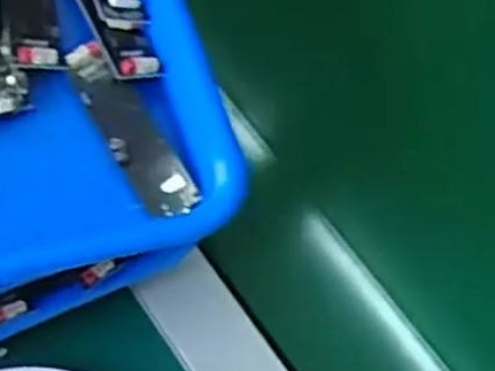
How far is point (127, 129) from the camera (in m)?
0.332
